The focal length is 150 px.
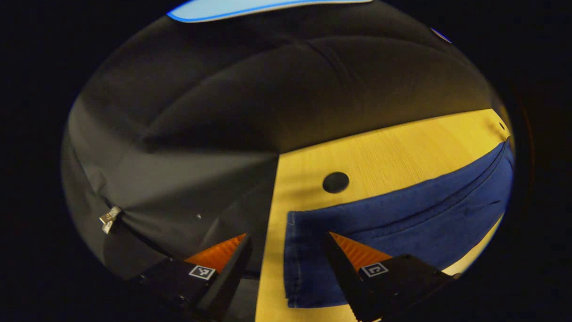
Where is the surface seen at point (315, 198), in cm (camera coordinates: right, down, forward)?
(5.4, 7.7, 26.4)

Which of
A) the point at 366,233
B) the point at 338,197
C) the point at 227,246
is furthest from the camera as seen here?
the point at 338,197

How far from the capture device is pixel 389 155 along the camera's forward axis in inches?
9.74

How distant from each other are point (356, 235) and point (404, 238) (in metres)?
0.078

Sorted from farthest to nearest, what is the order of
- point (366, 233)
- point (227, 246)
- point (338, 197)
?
1. point (338, 197)
2. point (366, 233)
3. point (227, 246)

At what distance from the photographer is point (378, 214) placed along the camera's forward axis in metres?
0.186

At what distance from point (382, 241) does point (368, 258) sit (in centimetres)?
11.8

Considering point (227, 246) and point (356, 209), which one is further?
point (356, 209)

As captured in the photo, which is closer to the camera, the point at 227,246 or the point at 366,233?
the point at 227,246

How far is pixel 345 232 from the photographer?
0.194 m

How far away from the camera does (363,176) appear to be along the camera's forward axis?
9.67 inches

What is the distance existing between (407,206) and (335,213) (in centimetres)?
12.3

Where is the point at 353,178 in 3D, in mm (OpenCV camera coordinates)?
(124, 34, 255)

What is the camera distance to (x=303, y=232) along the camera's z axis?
228 mm

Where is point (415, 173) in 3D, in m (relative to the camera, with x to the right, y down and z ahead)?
(0.228, 0.022, 0.192)

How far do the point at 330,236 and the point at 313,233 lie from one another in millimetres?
105

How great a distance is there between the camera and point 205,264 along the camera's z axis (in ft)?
0.235

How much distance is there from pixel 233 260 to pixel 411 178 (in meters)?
0.281

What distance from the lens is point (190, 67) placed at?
0.453 ft

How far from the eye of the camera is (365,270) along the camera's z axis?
2.33 inches

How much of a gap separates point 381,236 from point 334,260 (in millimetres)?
123

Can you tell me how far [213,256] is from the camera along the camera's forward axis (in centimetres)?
8.5
